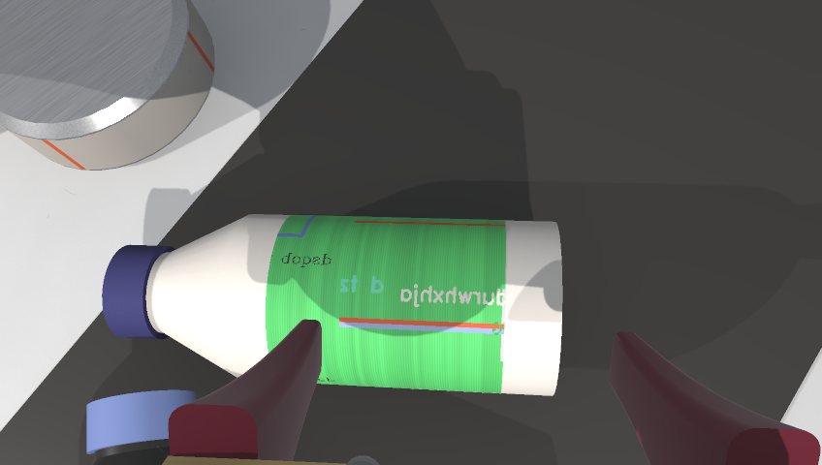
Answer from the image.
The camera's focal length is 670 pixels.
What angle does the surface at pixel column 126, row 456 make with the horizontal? 36°
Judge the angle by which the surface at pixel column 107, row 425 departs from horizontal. 12°
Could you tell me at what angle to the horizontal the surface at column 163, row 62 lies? 44°
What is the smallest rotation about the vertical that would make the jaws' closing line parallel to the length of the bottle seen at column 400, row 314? 1°
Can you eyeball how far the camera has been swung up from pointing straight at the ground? 20°
